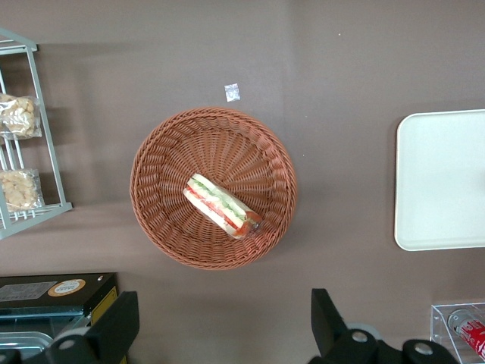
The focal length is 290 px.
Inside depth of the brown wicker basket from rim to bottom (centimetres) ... 4.6 cm
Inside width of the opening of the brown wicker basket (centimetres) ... 27.4 cm
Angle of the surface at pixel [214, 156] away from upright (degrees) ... 86 degrees
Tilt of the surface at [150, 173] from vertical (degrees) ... 32 degrees
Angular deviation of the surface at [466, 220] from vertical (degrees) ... 89 degrees
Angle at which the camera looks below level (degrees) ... 81 degrees
